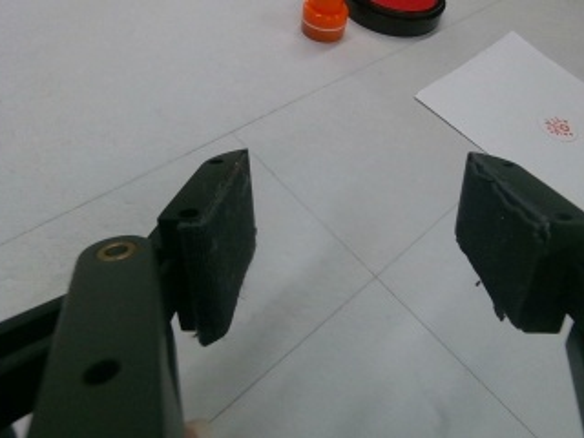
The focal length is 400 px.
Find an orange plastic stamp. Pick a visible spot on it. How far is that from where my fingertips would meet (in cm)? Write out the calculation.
Where the fingertips would meet: at (347, 202), depth: about 10.8 cm
Orange plastic stamp: at (331, 19), depth: about 22.1 cm
Forward = object depth - fingertip depth = 22.1 - 10.8 = 11.3 cm
Right of the fingertips: about -0.4 cm
Down from the fingertips: about -10.7 cm
Distance = sqrt(forward^2 + right^2 + down^2) = sqrt(11.3^2 + (-0.4)^2 + (-10.7)^2) = 15.6 cm
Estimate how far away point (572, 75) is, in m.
0.250
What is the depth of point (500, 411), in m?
0.131
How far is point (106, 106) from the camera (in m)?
0.175
